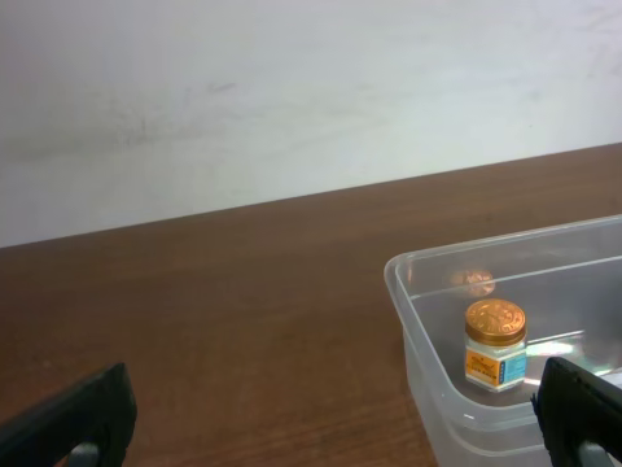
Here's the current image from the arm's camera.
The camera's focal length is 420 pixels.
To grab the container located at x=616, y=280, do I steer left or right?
Right
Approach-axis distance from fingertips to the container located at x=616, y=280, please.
19.8cm
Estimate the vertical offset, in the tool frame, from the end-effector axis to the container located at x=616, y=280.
Down by 9.8cm
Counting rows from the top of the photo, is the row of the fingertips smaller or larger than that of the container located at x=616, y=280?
Larger
